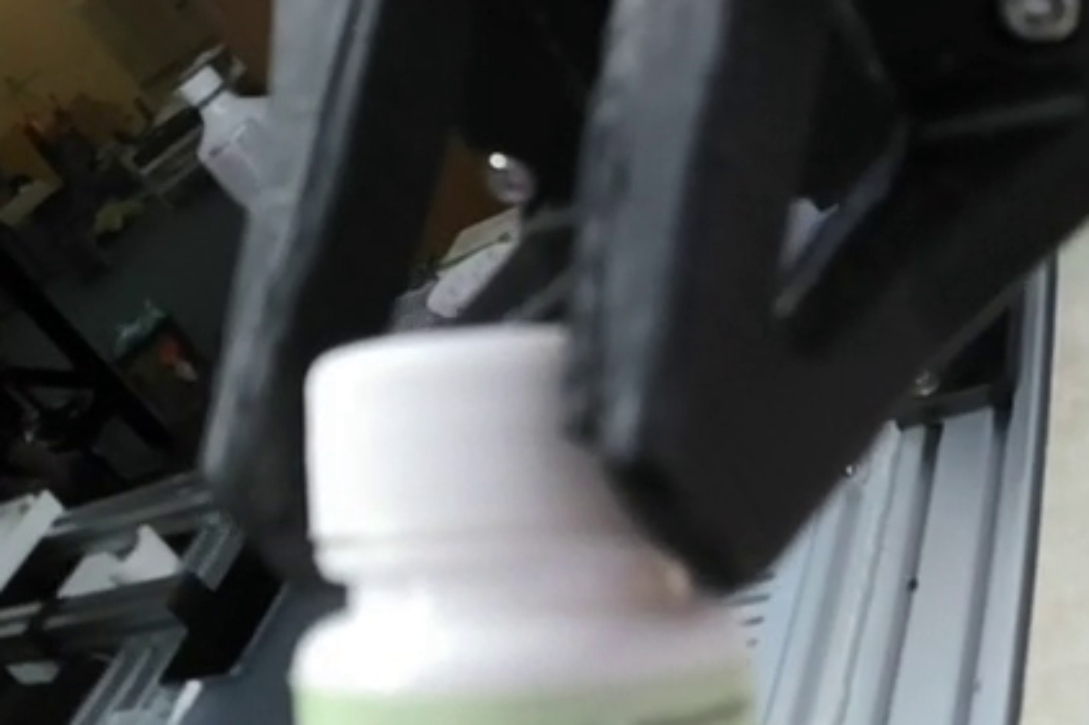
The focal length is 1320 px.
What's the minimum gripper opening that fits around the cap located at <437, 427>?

12 millimeters.

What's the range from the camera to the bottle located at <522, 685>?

70 millimeters.

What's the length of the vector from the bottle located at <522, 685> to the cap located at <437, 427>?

15 millimeters.

